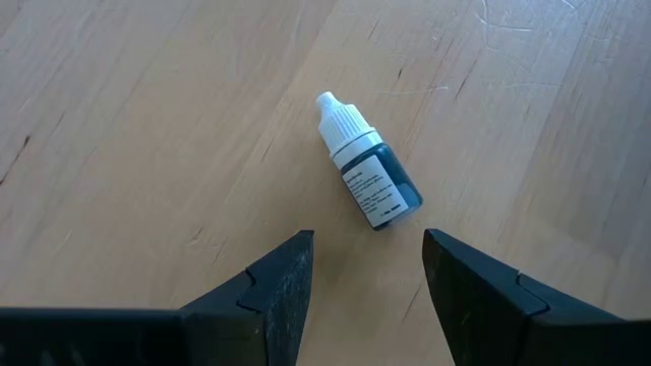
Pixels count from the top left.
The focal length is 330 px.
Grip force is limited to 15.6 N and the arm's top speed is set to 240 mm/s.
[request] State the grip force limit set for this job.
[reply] The grip force limit is 15.6 N.
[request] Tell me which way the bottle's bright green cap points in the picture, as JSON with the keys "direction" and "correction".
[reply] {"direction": "up and to the left", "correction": "The cap is white, not bright green."}
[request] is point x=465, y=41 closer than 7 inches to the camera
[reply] yes
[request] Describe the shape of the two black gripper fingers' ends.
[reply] The ends of the black fingers are angular and wedge-like, with flat faces and pointed upper corners.
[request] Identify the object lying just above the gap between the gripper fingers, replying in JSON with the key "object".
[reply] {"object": "small dropper bottle"}
